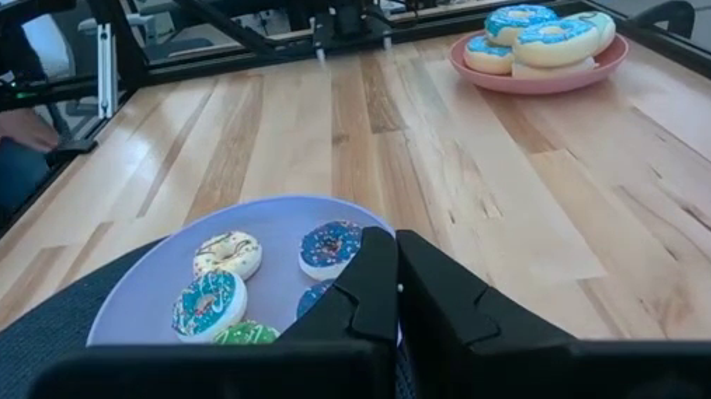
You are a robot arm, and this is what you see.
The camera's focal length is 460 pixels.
Prompt: After a horizontal flip of the picture, would the small donut at 331,242 sit further to the left or right than the big teal-iced donut at 556,44?
Response: Right.

Prompt: If only the left half of the picture were kept, would the big teal-iced donut at 556,44 be cropped out?
Response: Yes.

